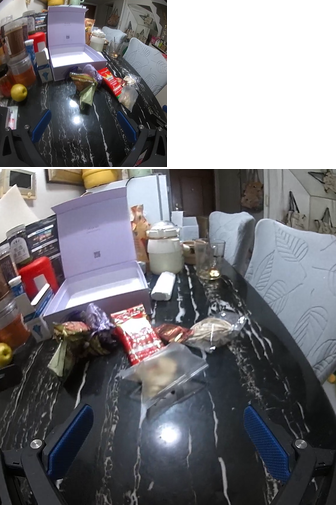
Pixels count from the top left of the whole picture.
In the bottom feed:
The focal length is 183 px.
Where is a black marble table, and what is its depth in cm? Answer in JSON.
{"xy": [202, 459], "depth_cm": 16.4}
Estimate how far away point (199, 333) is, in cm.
27.5
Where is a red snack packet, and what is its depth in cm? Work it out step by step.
Pixel: (140, 334)
Edge pixels: (120, 340), (151, 325)
Size in pixels = sqrt((151 - 120)**2 + (340 - 325)**2) = 34 px
Actual size ~ 5.4 cm
Depth = focal length * actual size / size in pixels = 183 * 5.4 / 34 = 29.1 cm
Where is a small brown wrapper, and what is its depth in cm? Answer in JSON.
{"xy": [172, 332], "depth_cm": 28.8}
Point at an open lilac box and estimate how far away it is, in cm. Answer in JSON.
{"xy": [101, 287], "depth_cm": 48.6}
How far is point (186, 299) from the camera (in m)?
0.40
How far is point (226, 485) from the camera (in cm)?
13.9
